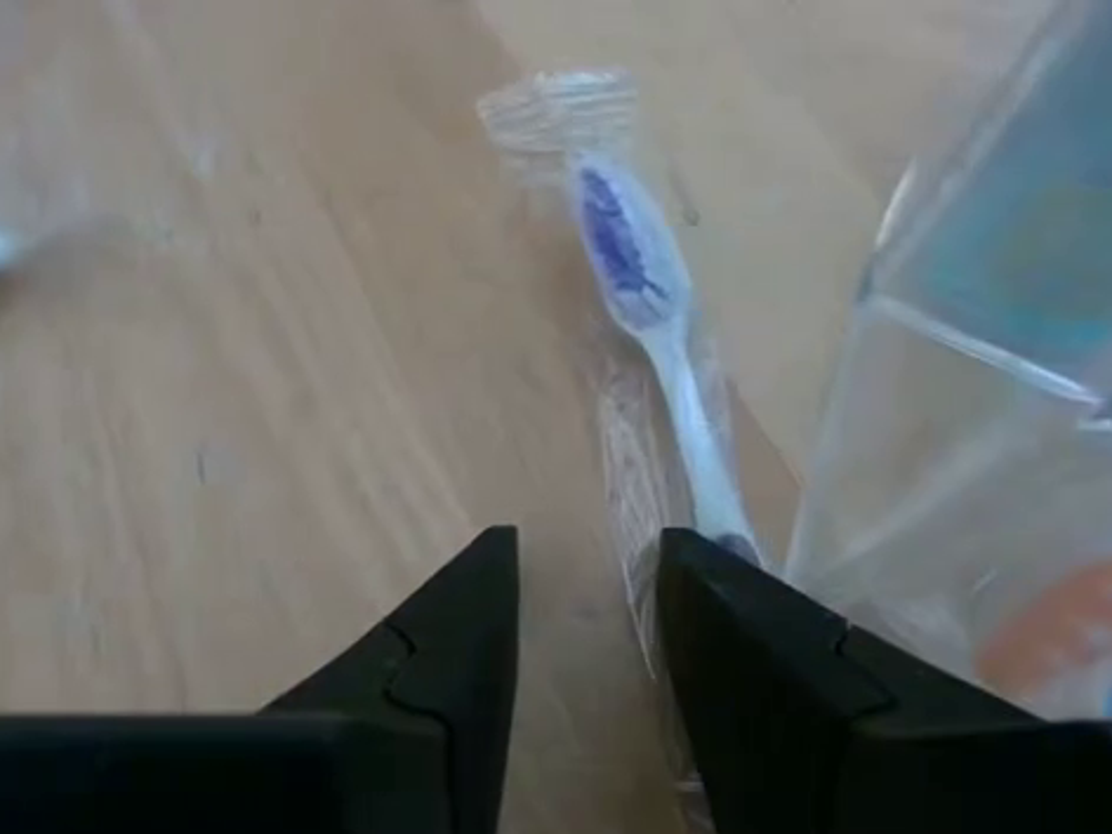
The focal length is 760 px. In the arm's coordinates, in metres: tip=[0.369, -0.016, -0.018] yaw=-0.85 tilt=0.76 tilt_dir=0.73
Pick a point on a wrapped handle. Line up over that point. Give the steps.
Wrapped handle: at (712, 524)
Spot straight below the gripper: (586, 557)
Offset right in the image ~ 0.015 m
Offset up in the image ~ 0.002 m
Image right, in the arm's axes = (cos(yaw), sin(yaw)) = (cos(-0.85), sin(-0.85)) = (0.660, -0.751)
Image up, in the arm's axes = (-sin(yaw), cos(yaw)) = (0.751, 0.660)
Move = offset right * image right + offset up * image up = 0.015 * (0.660, -0.751) + 0.002 * (0.751, 0.660) = (0.011, -0.010) m
New position = tip + move = (0.369, -0.016) + (0.011, -0.010) = (0.380, -0.026) m
Distance to move = sqrt(0.011**2 + (-0.010)**2) = 0.015 m
Lined up before the move (within 0.02 m)? 0.015 < 0.02, so yes
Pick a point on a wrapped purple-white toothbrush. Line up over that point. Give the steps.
Wrapped purple-white toothbrush: at (663, 354)
Spot straight below the gripper: (586, 557)
Offset right in the image ~ 0.010 m
Offset up in the image ~ 0.027 m
Image right, in the arm's axes = (cos(yaw), sin(yaw)) = (cos(-0.85), sin(-0.85)) = (0.660, -0.751)
Image up, in the arm's axes = (-sin(yaw), cos(yaw)) = (0.751, 0.660)
Move = offset right * image right + offset up * image up = 0.010 * (0.660, -0.751) + 0.027 * (0.751, 0.660) = (0.027, 0.010) m
New position = tip + move = (0.369, -0.016) + (0.027, 0.010) = (0.396, -0.006) m
Distance to move = sqrt(0.027**2 + 0.010**2) = 0.029 m
Lined up before the move (within 0.02 m)? 0.029 >= 0.02, so no
